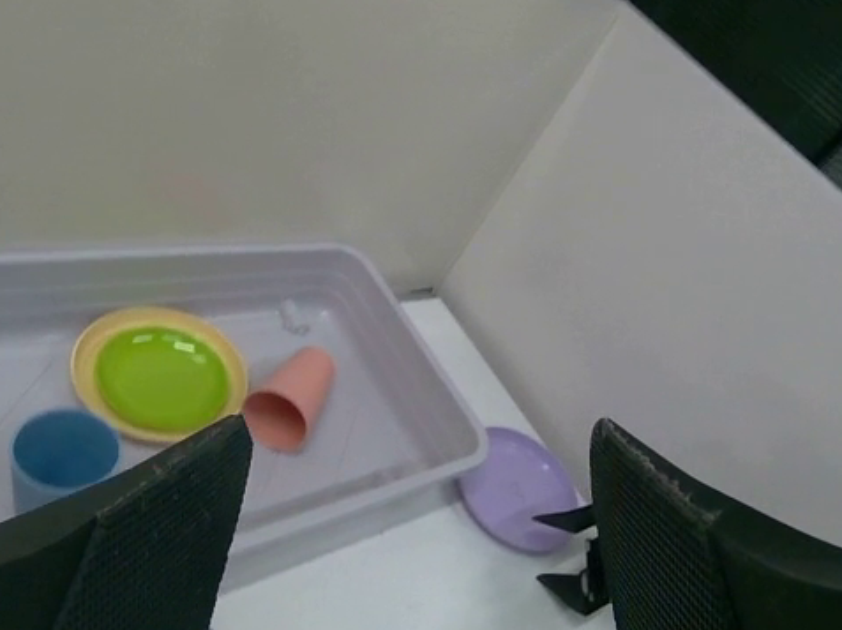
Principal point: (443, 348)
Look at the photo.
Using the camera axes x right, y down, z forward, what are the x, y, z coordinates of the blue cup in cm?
(-34.7, 9.2, 63.1)
